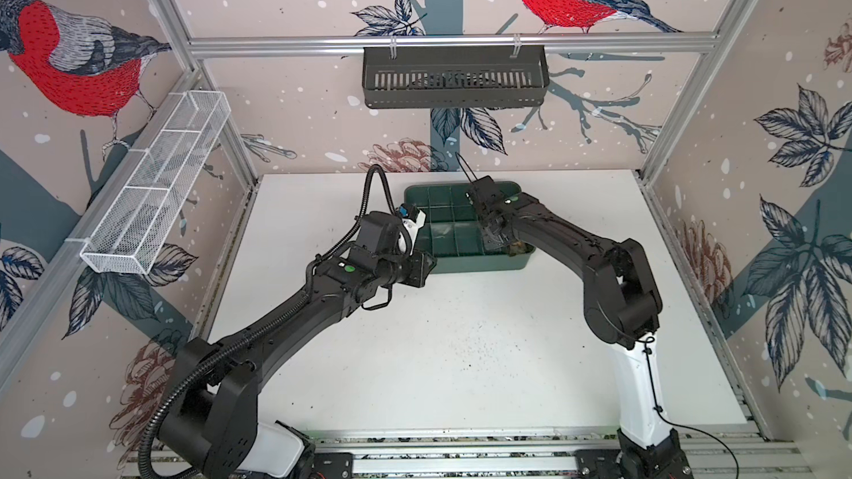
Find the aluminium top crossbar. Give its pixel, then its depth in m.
(501, 45), 0.922 m
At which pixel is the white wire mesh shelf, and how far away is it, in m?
(127, 238), 0.706 m
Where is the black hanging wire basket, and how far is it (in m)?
(400, 82), 1.068 m
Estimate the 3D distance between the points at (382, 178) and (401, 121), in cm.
46.3
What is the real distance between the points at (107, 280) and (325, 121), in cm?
60.6
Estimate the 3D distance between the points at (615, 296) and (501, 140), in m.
0.70
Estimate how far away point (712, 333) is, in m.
0.97
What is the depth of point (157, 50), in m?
0.87
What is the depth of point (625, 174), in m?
1.23
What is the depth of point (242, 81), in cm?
105.2
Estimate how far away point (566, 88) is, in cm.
106.2
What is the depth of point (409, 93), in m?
1.07
